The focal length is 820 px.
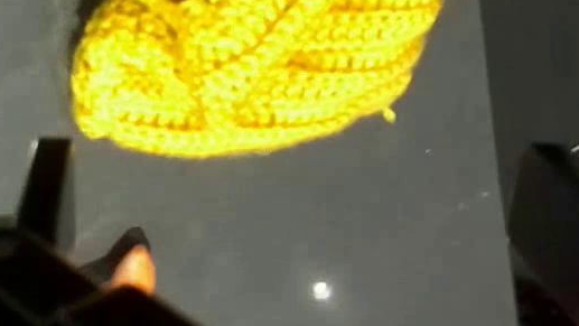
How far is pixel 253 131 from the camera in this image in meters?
0.36

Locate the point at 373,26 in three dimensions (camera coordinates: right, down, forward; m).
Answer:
(0.035, -0.059, 0.361)

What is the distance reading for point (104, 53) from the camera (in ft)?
1.05

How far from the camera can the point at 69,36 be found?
340mm

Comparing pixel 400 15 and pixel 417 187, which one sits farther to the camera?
pixel 417 187

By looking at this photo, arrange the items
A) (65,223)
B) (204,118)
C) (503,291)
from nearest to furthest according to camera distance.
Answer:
1. (65,223)
2. (204,118)
3. (503,291)

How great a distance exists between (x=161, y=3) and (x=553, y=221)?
188 mm

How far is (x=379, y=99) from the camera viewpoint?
0.39m

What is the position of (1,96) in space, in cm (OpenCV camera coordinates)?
(-12.4, -2.8, 34.0)

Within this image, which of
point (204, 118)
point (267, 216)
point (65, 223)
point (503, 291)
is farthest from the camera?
point (503, 291)

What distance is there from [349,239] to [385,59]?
14.8 cm

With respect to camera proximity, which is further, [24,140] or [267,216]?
[267,216]

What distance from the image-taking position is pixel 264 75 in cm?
32.1

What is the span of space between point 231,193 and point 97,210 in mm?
71

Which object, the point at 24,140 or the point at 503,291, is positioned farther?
the point at 503,291

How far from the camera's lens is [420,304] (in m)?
0.55

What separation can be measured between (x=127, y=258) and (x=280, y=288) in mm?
109

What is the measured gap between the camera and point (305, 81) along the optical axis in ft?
1.19

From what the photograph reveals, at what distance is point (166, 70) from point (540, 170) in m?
0.19

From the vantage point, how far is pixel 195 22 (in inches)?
11.83

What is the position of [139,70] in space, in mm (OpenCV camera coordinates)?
(-62, -38, 332)

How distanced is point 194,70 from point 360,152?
0.17 metres

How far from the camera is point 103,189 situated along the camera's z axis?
391mm
